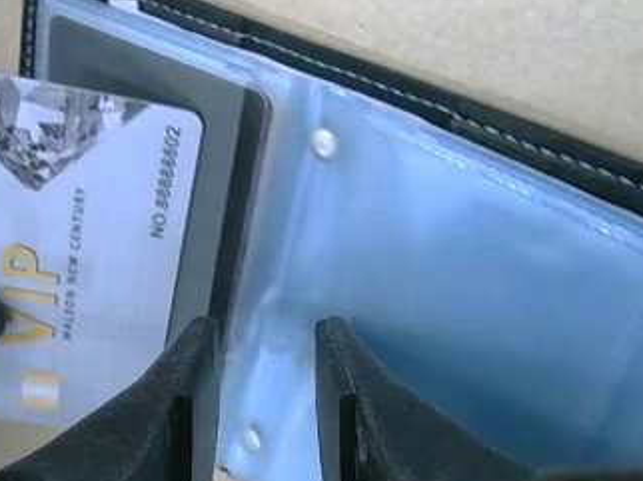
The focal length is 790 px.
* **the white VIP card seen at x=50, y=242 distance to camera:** 15.8 cm.
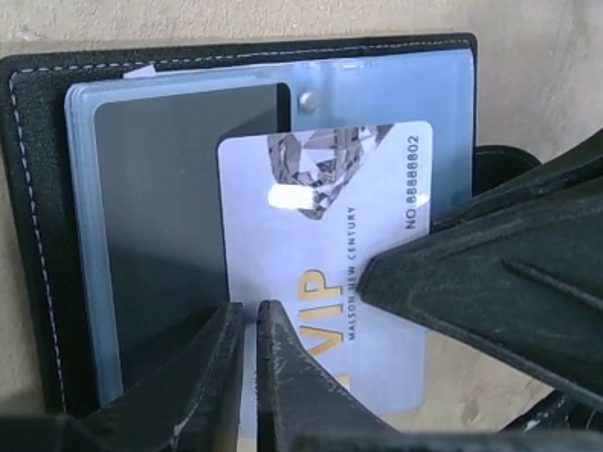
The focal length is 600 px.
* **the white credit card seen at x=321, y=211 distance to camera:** 15.2 cm.
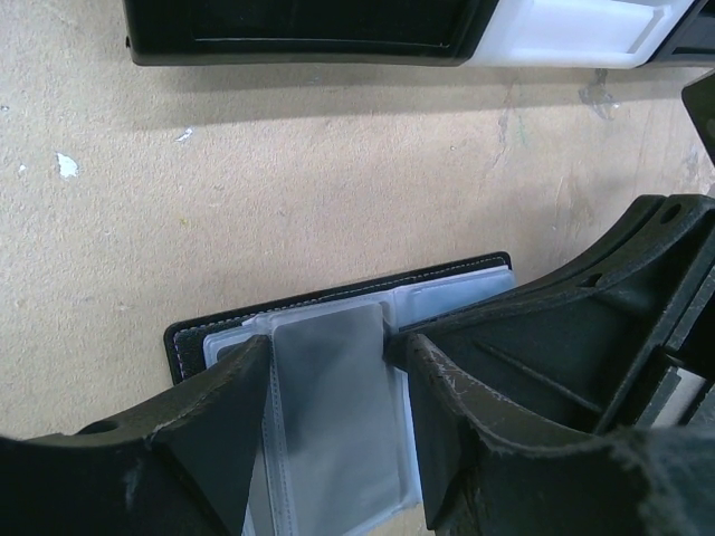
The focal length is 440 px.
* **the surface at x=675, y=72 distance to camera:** 29.2 cm.
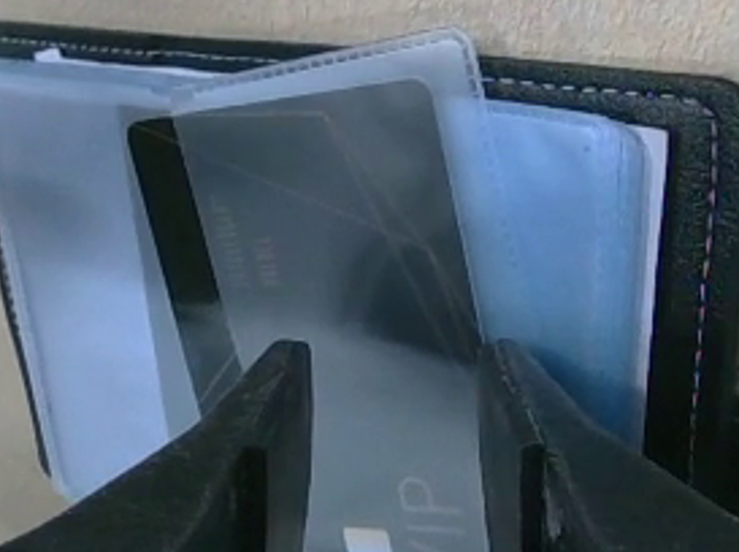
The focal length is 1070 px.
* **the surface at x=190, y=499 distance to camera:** 9.0 cm.
